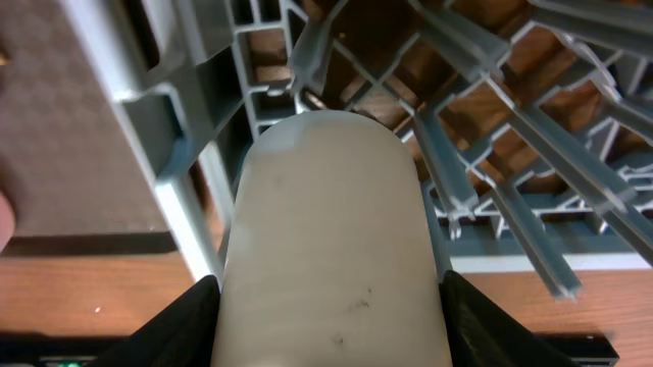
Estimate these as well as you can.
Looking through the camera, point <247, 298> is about 0.08 metres away.
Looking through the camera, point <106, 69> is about 0.09 metres away.
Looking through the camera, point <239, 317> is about 0.08 metres away.
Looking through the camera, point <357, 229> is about 0.09 metres away.
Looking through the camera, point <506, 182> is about 0.21 metres away.
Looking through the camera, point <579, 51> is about 0.17 metres away.
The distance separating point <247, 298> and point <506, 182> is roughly 0.19 metres.
